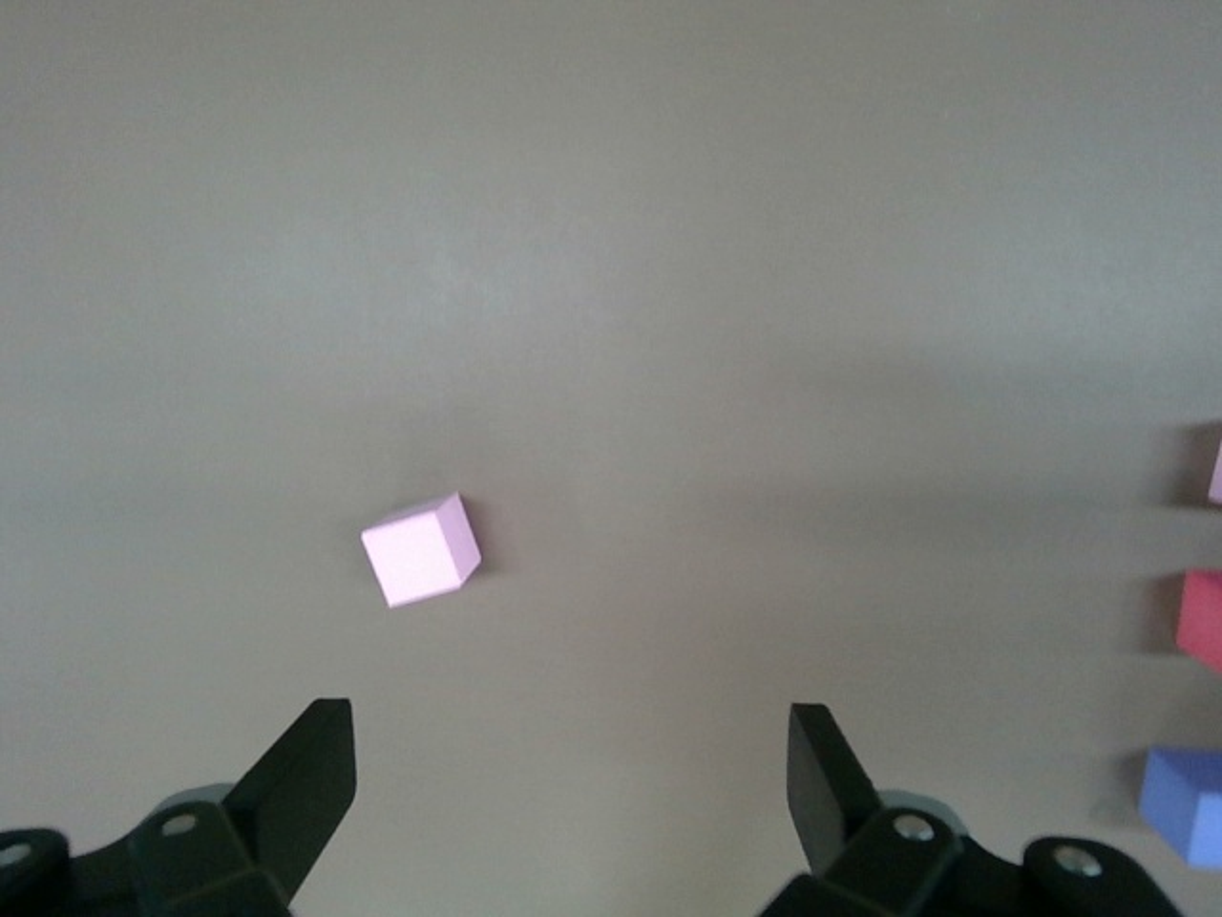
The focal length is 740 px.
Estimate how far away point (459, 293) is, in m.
0.574
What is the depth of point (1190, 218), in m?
0.515
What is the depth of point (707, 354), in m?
0.564
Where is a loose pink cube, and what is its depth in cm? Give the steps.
Location: (421, 549)
Edges: (374, 571), (475, 534)
Size in pixels = √((475 − 374)² + (571 − 534)²) = 108 px
Real size ≈ 8.2 cm
Distance = focal length × real size ÷ size in pixels = 740 × 8.2 ÷ 108 = 56.2 cm
